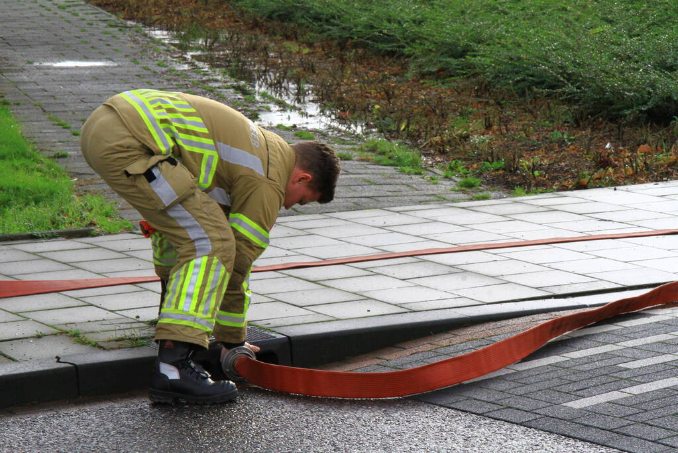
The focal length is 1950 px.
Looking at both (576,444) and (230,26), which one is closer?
(576,444)

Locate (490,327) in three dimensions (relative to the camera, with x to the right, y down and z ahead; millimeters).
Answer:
(784, 523, 10148)

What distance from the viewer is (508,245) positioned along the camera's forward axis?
13492 mm

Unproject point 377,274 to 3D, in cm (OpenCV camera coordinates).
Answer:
(24, 30, 1198)

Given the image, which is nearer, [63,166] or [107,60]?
[63,166]

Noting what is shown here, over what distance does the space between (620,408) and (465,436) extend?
2.74 ft

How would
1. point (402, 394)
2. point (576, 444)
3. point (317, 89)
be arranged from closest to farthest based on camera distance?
point (576, 444), point (402, 394), point (317, 89)

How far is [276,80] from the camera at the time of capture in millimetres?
29578

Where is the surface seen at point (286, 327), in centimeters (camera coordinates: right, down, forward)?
(-26, 50, 956)

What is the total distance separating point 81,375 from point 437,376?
154 cm

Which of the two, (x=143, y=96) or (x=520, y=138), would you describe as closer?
(x=143, y=96)

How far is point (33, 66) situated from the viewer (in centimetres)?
3080

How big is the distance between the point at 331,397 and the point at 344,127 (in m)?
15.8

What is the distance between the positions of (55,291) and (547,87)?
15.3 m

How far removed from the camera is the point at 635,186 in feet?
58.7

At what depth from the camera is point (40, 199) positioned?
1591 centimetres

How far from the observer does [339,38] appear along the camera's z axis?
35.6m

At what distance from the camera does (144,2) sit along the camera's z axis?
46687 mm

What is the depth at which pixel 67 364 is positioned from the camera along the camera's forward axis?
8.30 meters

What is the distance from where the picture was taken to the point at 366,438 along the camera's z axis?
7.39 meters

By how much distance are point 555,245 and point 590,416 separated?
5871 mm

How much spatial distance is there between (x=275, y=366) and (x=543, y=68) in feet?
53.3

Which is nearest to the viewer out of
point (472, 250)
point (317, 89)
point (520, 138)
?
point (472, 250)
